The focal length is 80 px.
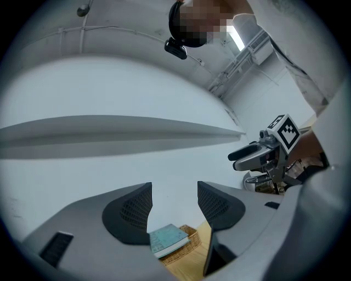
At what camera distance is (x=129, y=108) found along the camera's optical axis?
1.373ft

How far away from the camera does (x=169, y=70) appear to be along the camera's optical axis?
1389 mm

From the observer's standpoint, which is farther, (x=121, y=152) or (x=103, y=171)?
(x=121, y=152)

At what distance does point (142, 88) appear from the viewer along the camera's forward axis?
587 mm

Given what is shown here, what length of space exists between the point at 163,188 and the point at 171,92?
2.811 feet

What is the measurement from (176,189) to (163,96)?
0.73 meters

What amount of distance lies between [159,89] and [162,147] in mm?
565

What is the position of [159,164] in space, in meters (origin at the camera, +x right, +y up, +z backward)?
(-0.105, -0.141, -0.523)

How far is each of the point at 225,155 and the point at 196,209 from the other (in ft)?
2.69

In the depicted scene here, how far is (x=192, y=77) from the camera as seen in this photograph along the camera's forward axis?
174.6cm

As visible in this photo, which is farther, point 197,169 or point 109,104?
point 197,169

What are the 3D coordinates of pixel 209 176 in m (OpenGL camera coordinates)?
(0.304, -0.310, -0.688)

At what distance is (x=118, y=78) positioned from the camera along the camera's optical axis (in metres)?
0.51

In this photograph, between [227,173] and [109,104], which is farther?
[227,173]

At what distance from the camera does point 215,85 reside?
6.805 ft

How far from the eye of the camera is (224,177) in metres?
0.79

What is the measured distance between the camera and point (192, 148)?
0.75 metres
